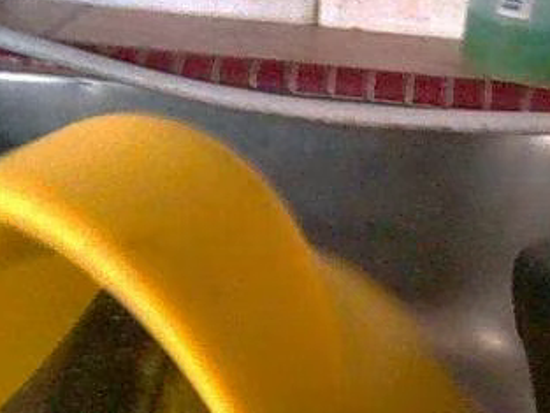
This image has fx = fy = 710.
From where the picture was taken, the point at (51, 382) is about 0.068 meters away.
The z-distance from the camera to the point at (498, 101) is 0.344 meters.
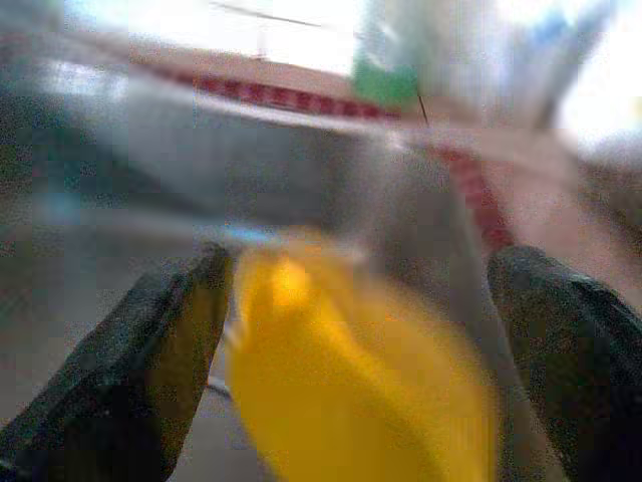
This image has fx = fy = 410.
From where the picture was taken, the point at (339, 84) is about 0.365 meters away.
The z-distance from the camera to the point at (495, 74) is 0.316 meters.
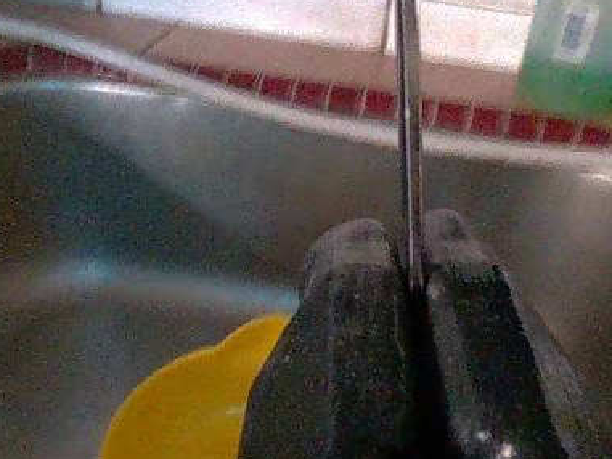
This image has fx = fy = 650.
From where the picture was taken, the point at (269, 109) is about 0.346 meters away.
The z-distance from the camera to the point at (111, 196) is 0.390 meters.
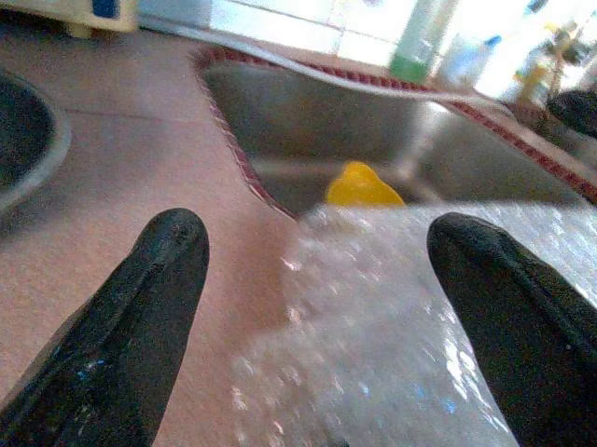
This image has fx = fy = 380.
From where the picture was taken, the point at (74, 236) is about 0.153 meters away.
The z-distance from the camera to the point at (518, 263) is 0.075 meters.
